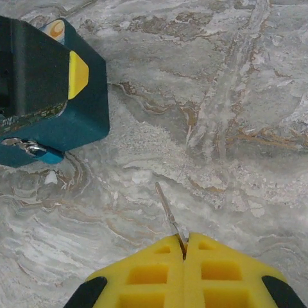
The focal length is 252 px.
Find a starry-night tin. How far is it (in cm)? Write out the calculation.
Location: (85, 122)
Edge pixels: (42, 26), (42, 160)
Apparent size = 160 − 26 = 134 px
Real size ≈ 15.8 cm
Distance = focal length × real size / apparent size = 252 × 15.8 / 134 = 29.7 cm
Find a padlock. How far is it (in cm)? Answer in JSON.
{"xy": [38, 152], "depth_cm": 29.9}
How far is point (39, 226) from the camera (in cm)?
30.7
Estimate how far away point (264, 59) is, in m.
0.263
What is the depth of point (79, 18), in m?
0.391
